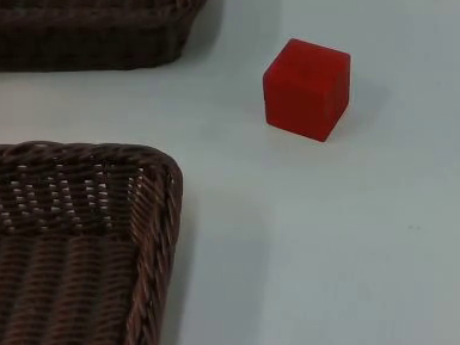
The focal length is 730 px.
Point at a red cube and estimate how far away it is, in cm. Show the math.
Location: (306, 84)
Endpoints: (294, 132), (318, 46)
Apparent size = sqrt((318 - 294)^2 + (132 - 46)^2) = 89 px
Actual size ≈ 6.5 cm
Depth = focal length * actual size / apparent size = 730 * 6.5 / 89 = 53.3 cm
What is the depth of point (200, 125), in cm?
55.7
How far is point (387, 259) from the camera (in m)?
0.469
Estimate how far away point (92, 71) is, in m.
0.604
